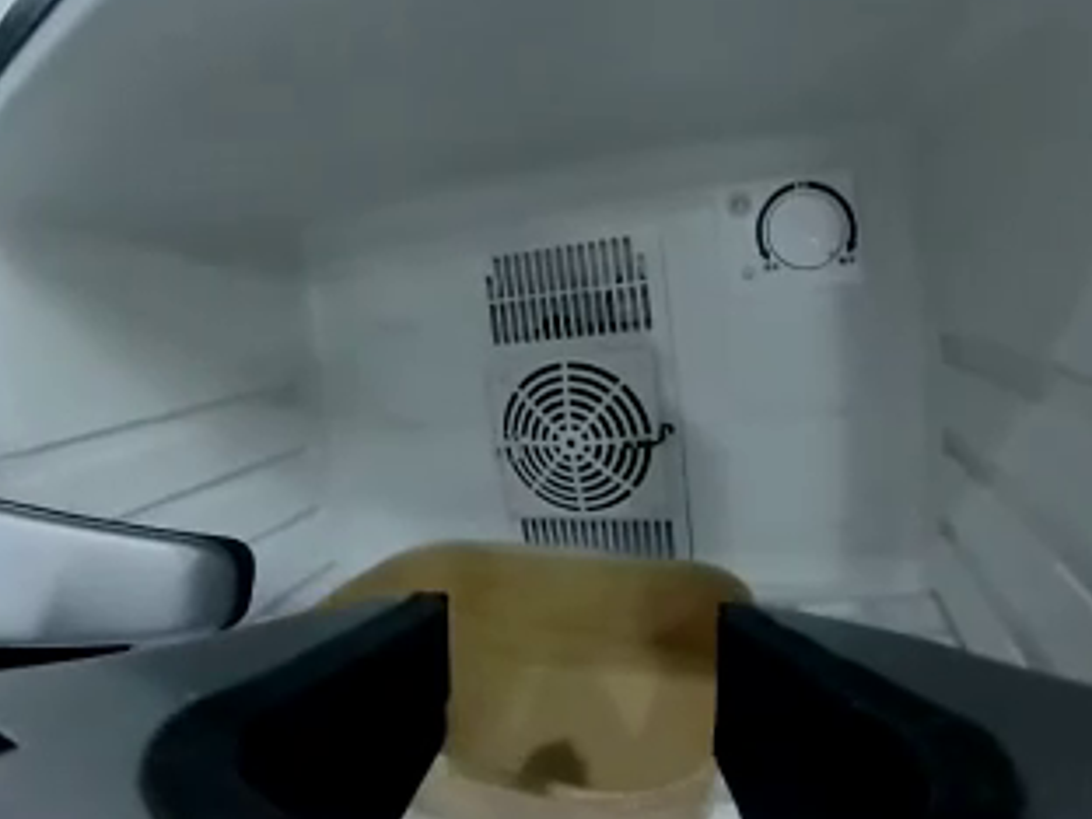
The fan grille near (x=579, y=428) appears at a camera distance of 26 centimetres.
To grasp the fan grille near (x=579, y=428), the gripper must open about 8 centimetres.
